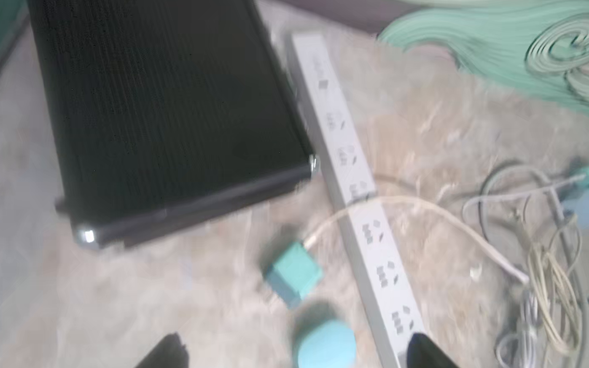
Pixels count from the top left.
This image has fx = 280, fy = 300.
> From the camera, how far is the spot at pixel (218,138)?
Around 258mm.
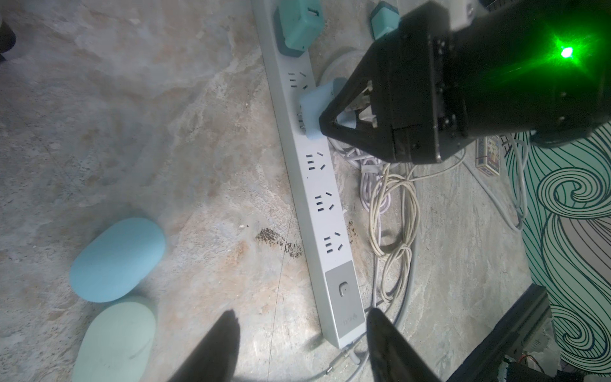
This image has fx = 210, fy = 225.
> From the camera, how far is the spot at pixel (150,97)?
Around 195mm.
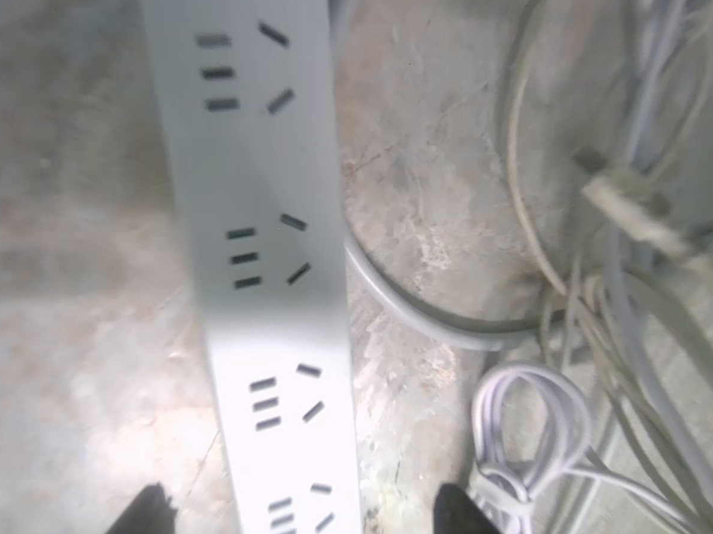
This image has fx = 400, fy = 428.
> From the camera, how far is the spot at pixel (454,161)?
Around 161mm.
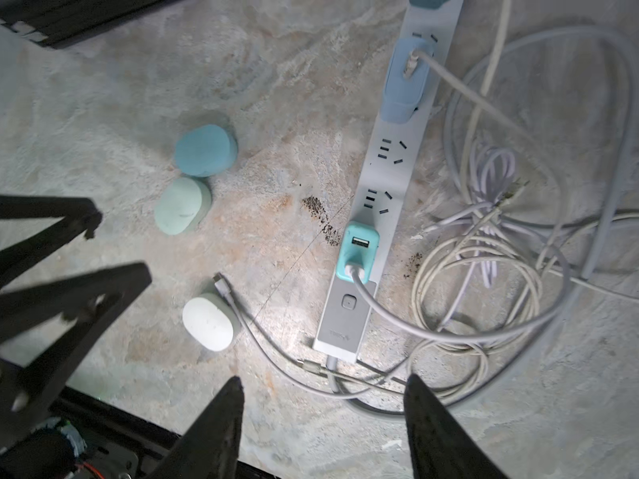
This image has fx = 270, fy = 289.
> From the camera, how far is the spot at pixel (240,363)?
Around 298mm.
